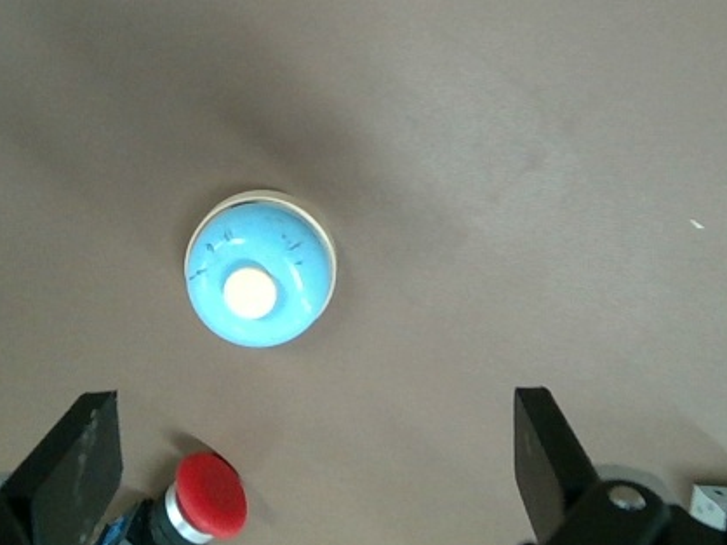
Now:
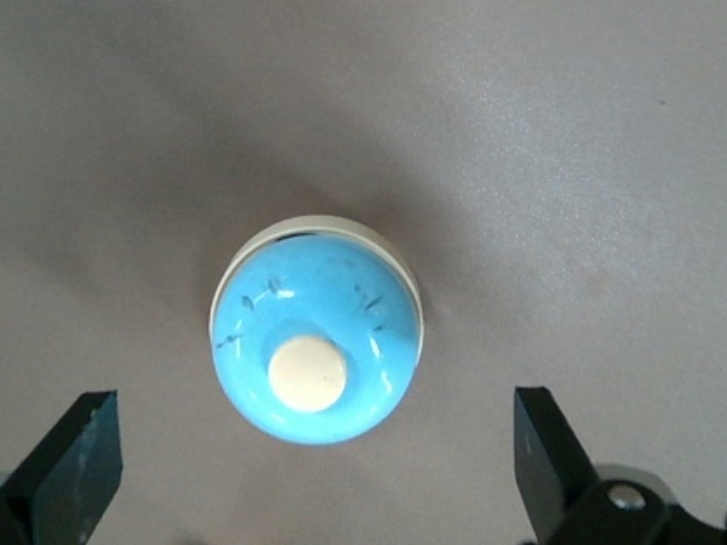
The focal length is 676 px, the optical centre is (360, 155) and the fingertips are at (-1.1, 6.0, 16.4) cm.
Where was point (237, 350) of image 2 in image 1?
[203, 280]
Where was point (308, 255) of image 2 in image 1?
[252, 215]
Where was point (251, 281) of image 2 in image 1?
[213, 233]
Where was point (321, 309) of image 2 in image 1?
[259, 251]
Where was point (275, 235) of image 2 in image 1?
[231, 203]
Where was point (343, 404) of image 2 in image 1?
[276, 316]
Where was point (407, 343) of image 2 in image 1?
[321, 274]
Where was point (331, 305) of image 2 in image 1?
[266, 248]
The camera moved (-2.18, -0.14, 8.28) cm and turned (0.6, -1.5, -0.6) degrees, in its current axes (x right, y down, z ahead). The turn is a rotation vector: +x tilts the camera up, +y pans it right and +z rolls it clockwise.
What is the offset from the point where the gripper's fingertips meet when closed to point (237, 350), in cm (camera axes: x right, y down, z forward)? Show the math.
In image 1: (203, 280)
Lens distortion: small
Without the rotation = (203, 280) rotated by (-0.6, 1.5, 0.6) degrees = (220, 285)
Shift in y = 285 − 350 = -65 px
Pixels from centre = 285 − 155 = 130 px
Depth = (focal length × move down − pixels from centre × move ahead) ÷ shift = (676 × (-0.14) − 130 × 8.28) ÷ (-65) = (-94.64 − 1076.4) ÷ (-65) = -1171.04 ÷ (-65) = 18.0 cm
Right of the camera = (x − centre x) × depth ÷ focal length = (237 − 360) × 18.0 ÷ 676 = -3.3 cm
Down from the camera = (y − centre y) × depth ÷ focal length = (350 − 155) × 18.0 ÷ 676 = 5.2 cm
From the fingertips = (right, down, depth) − fingertips = (-3.3, 5.2, 18.0) − (-1.1, 6.0, 16.4) = (-2.2, -0.8, 1.6) cm
Is that point where the fingertips would close? no
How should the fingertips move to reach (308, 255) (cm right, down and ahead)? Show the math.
In image 1: (252, 215)
Lens distortion: small
Without the rotation = (252, 215) rotated by (-0.6, 1.5, 0.6) degrees = (269, 221)
Shift in x = 269 − 308 = -39 px
Pixels from centre = 269 − 360 = -91 px
Depth = (focal length × move right − pixels from centre × move ahead) ÷ shift = (676 × (-2.18) − (-91) × 8.28) ÷ (-39) = (-1473.68 − (-753.48)) ÷ (-39) = -720.2 ÷ (-39) = 18.5 cm
Right of the camera = (x − centre x) × depth ÷ focal length = (308 − 360) × 18.5 ÷ 676 = -1.4 cm
Down from the camera = (y − centre y) × depth ÷ focal length = (255 − 155) × 18.5 ÷ 676 = 2.7 cm
From the fingertips = (right, down, depth) − fingertips = (-1.4, 2.7, 18.5) − (-1.1, 6.0, 16.4) = (-0.3, -3.3, 2.1) cm
Is that point where the fingertips would close? no
